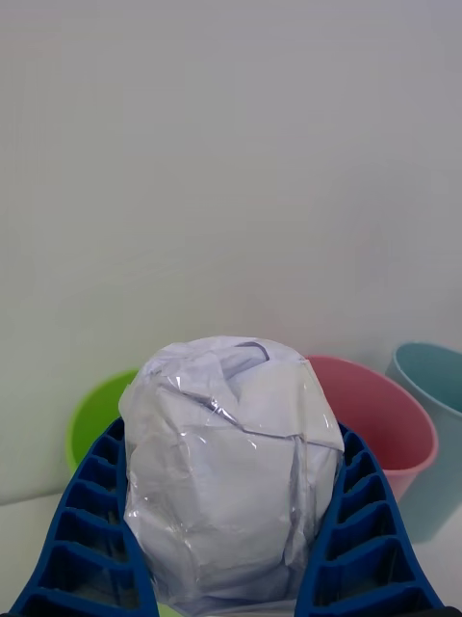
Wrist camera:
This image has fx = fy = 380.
The spot at pixel (x=156, y=549) from the spot at pixel (x=345, y=68), distance?
1) 420 millimeters
2) 650 millimeters
3) 271 millimeters
4) 1007 millimeters

1)

What depth would a depth sensor at the camera report for the spot at pixel (x=128, y=218)?
1) 505 millimeters
2) 735 millimeters
3) 348 millimeters

3)

Work out how far the spot at pixel (x=176, y=6) is from the camera's viewpoint.
1) 633 millimeters
2) 934 millimeters
3) 429 millimeters
4) 290 millimeters

4)

Pick the farther one: the spot at pixel (x=366, y=348) or the spot at pixel (x=345, y=68).
1) the spot at pixel (x=345, y=68)
2) the spot at pixel (x=366, y=348)

2)

